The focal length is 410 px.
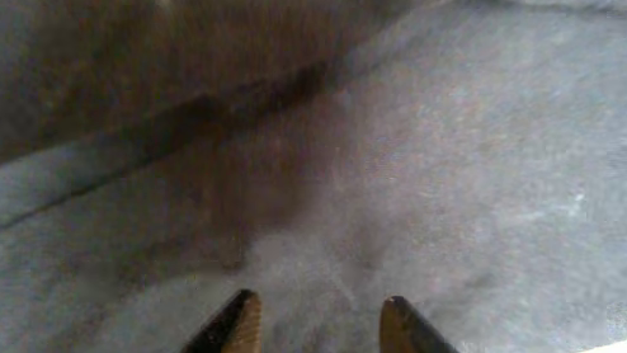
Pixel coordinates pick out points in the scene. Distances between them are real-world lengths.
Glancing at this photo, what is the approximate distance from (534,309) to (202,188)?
0.102m

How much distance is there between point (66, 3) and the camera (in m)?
0.094

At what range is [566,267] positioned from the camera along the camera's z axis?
116mm

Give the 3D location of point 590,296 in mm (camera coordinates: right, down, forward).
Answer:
(82, 35, 119)

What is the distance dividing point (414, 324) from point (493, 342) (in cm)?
6.4

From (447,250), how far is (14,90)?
11.8 centimetres

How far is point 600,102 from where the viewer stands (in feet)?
0.338

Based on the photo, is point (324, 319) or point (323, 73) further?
point (324, 319)

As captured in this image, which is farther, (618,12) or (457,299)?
(457,299)

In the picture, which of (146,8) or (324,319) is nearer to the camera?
(146,8)

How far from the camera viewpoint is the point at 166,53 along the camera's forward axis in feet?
0.320

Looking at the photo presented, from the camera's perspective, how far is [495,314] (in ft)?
0.396

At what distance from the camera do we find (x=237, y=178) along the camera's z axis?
10.7cm

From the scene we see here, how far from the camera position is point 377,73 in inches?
3.93

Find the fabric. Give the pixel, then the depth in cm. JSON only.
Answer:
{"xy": [526, 165], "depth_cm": 10.8}

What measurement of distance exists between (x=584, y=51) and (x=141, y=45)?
10.8 cm

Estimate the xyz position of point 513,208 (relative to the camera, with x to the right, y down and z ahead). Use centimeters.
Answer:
(5.5, 0.9, 11.1)

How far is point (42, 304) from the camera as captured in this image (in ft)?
0.381
